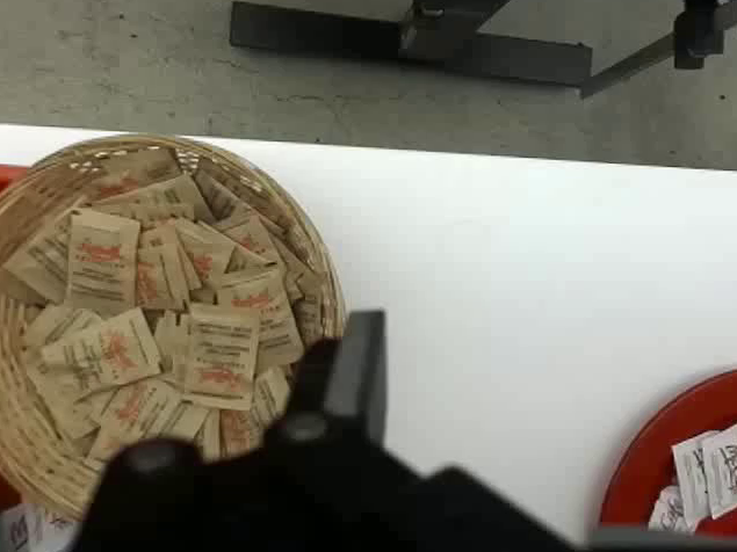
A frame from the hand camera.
Prompt: Estimate the real-world distance between pixel (x=175, y=26) and pixel (x=568, y=523).
(a) 118.8 cm
(b) 185.4 cm
Response: (a) 118.8 cm

Prompt: Quick one: depth of pixel (x=568, y=523)?
(a) 61.9 cm
(b) 116.7 cm
Response: (a) 61.9 cm

Prompt: At what distance from the camera does pixel (x=12, y=23) appear?
(a) 149.1 cm
(b) 88.0 cm
Response: (a) 149.1 cm

Prompt: Please report the distance between the lens and pixel (x=525, y=144).
(a) 158.9 cm
(b) 255.9 cm
(c) 412.2 cm
Response: (a) 158.9 cm

